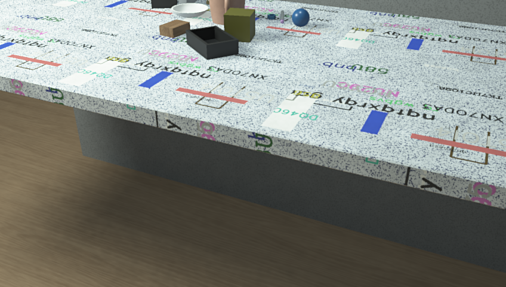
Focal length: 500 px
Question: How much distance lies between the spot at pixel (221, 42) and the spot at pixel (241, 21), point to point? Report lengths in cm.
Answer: 8.7

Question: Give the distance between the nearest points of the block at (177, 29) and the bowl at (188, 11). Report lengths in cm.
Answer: 5.6

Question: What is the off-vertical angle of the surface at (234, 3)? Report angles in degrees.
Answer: 4

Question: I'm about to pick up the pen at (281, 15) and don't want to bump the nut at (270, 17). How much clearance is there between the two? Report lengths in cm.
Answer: 1.0

